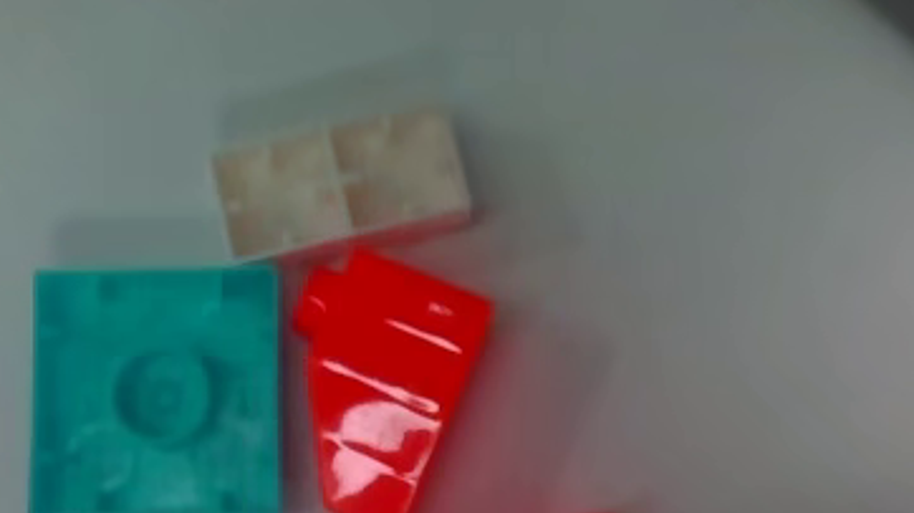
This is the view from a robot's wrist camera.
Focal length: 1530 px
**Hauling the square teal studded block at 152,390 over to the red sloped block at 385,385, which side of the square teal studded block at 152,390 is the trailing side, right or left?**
Left

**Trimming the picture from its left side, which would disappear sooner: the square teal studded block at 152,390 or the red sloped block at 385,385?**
The square teal studded block

